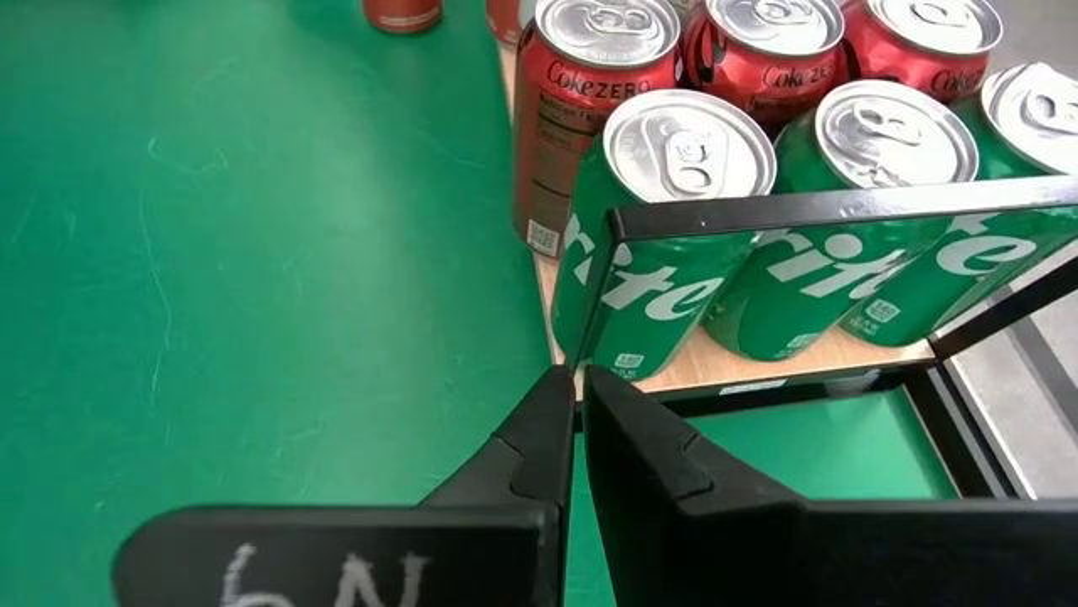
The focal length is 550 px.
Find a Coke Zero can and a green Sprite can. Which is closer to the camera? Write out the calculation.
Coke Zero can: at (762, 42), depth ≈ 19.9 cm
Green Sprite can: at (679, 150), depth ≈ 16.9 cm
Comparison: 16.9 < 19.9
Closer: green Sprite can
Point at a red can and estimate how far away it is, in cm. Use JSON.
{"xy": [918, 42], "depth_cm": 20.6}
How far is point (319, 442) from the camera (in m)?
0.280
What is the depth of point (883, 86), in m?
0.188
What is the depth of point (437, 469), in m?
0.278
